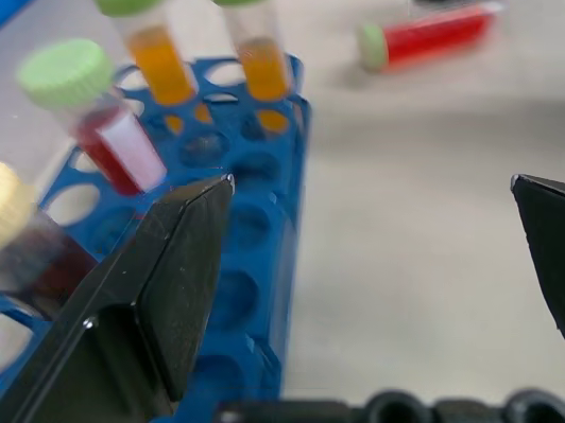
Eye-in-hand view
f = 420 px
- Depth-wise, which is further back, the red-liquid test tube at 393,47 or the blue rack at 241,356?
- The red-liquid test tube
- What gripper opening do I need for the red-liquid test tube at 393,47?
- Around 3.1 centimetres
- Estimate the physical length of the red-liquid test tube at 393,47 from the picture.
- Around 10.6 centimetres
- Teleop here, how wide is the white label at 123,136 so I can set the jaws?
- Around 1.7 centimetres
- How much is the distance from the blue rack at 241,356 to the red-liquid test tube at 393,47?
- Around 24.2 centimetres
